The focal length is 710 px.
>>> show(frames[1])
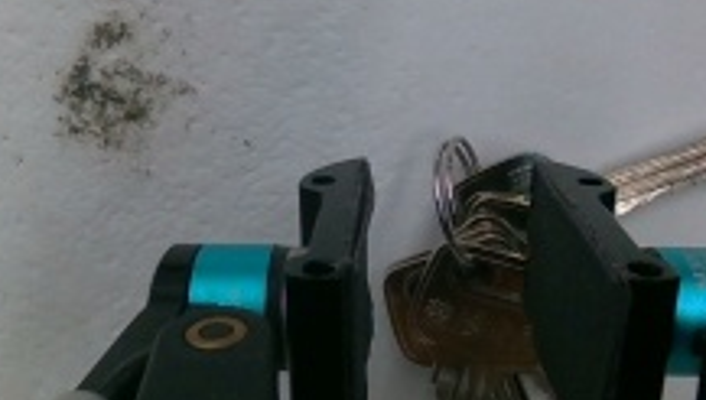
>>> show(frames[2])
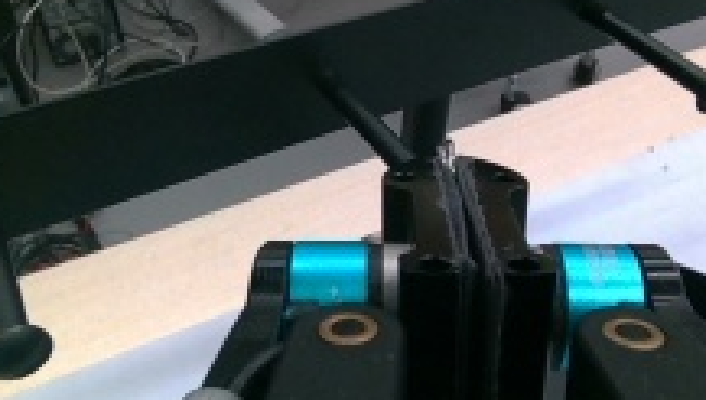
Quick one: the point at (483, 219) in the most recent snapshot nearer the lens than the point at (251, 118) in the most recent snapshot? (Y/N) Y
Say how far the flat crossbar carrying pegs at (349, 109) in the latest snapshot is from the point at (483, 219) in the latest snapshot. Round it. 5 centimetres or so.
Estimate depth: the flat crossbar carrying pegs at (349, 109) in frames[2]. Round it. Close to 14 centimetres.
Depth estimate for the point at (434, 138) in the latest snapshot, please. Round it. I'd estimate 18 centimetres.
